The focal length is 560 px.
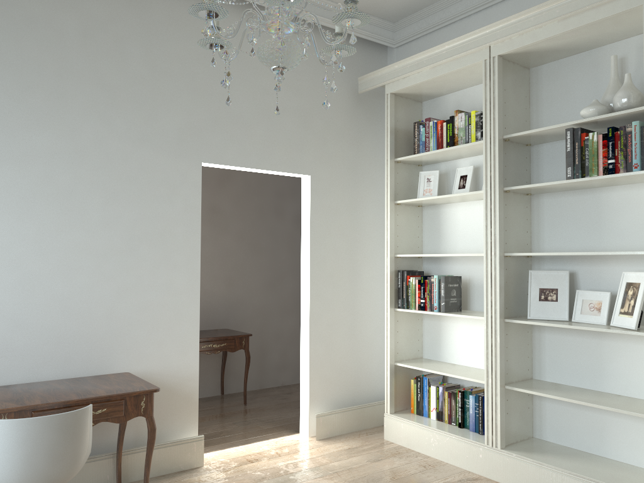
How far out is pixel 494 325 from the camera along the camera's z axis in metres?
3.45

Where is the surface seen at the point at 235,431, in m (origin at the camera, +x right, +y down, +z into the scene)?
(-0.68, 1.49, 4.39)

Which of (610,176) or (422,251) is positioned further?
(422,251)

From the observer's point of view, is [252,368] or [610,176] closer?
[610,176]

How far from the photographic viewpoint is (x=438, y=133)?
4090 millimetres

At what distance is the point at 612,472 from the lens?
119 inches

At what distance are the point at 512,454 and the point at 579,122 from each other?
196cm

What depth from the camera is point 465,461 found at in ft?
11.8

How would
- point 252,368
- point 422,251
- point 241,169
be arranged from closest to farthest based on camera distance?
point 241,169 → point 422,251 → point 252,368

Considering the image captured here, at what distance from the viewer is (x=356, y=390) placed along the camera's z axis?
454 centimetres

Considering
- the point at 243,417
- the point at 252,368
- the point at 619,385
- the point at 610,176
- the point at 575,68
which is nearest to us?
the point at 610,176

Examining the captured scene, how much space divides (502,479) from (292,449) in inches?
56.1

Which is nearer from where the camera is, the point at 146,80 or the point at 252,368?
the point at 146,80

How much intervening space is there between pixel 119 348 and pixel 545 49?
3.18 metres

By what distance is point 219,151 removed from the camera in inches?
152

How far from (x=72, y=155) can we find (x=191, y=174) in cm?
75

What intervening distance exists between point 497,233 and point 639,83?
115cm

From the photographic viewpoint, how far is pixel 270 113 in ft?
13.5

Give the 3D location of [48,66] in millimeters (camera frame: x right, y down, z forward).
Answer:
(-1583, -1015, 3231)

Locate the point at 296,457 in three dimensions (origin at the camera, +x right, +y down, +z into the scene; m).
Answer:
(-0.17, 1.47, 3.80)

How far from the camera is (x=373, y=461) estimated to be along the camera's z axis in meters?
3.73

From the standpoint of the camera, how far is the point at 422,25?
14.7ft

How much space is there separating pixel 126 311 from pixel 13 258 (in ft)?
2.31
